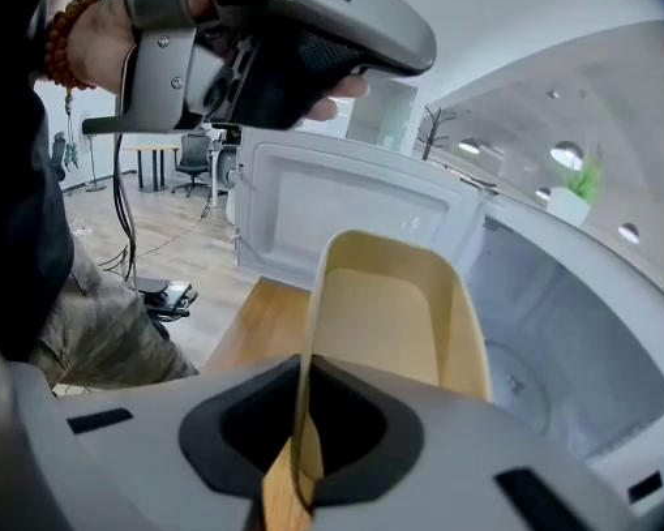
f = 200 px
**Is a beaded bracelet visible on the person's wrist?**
Yes, a beaded bracelet is visible on the person's wrist.

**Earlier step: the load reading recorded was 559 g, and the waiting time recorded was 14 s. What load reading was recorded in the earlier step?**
The load reading recorded in the earlier step was 559 g.

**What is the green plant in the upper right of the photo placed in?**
A white pot.

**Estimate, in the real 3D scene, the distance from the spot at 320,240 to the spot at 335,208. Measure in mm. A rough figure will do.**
around 58 mm

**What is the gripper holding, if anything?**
The gripper is holding a pale yellow, open container by its edge.

